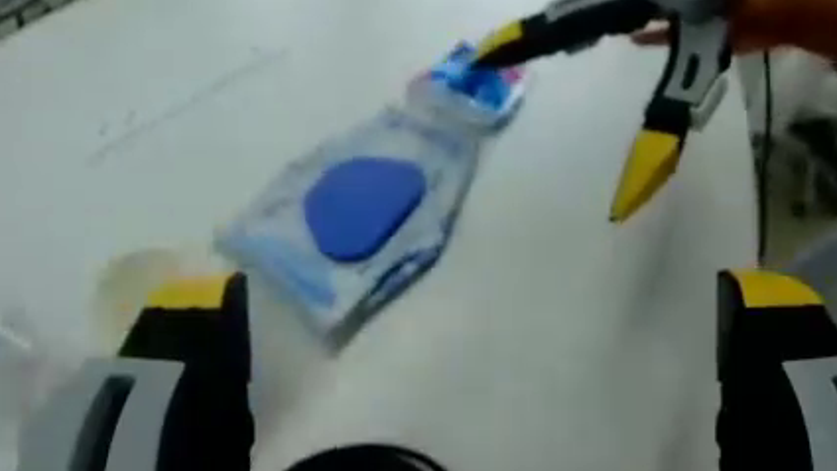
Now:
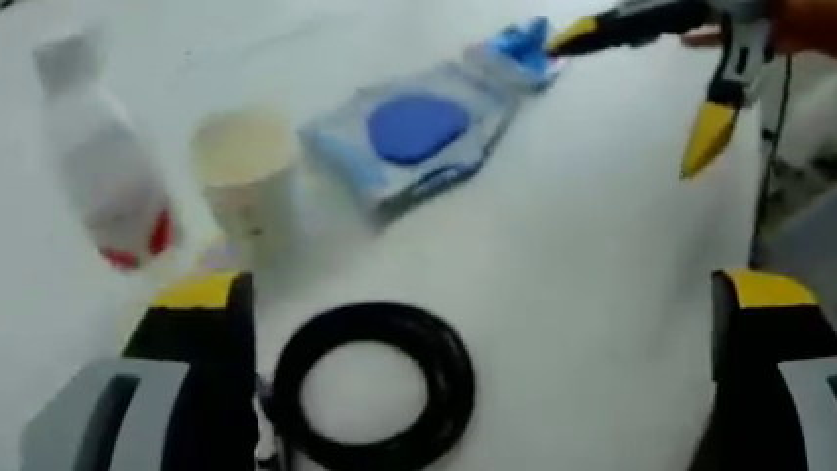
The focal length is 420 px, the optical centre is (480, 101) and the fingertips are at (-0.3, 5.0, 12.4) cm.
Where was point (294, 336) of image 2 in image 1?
out of view
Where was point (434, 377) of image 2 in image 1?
out of view
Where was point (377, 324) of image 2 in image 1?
out of view
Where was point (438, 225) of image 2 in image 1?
[403, 330]
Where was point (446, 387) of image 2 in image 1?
out of view
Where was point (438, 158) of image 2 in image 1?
[392, 248]
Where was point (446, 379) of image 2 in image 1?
out of view
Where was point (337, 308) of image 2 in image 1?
[310, 457]
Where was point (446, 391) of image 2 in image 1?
out of view
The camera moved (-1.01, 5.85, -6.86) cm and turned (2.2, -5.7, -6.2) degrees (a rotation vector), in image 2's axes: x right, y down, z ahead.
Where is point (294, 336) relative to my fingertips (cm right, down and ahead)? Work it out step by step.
In image 1: out of view, so can't triangulate
Depth ≈ 18.9 cm
Right of the camera ≈ -10.3 cm
Down from the camera ≈ 13.0 cm
From the fingertips = (right, down, depth) − fingertips = (-10.3, 13.0, 18.9) − (-0.3, 5.0, 12.4) = (-10.0, 8.0, 6.5) cm
If I closed now, would that point be between the fingertips? no
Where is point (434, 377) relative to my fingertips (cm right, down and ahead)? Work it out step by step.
In image 1: out of view, so can't triangulate
Depth ≈ 18.4 cm
Right of the camera ≈ -2.4 cm
Down from the camera ≈ 14.4 cm
From the fingertips = (right, down, depth) − fingertips = (-2.4, 14.4, 18.4) − (-0.3, 5.0, 12.4) = (-2.1, 9.4, 6.0) cm
If I closed now, would that point be between the fingertips? no
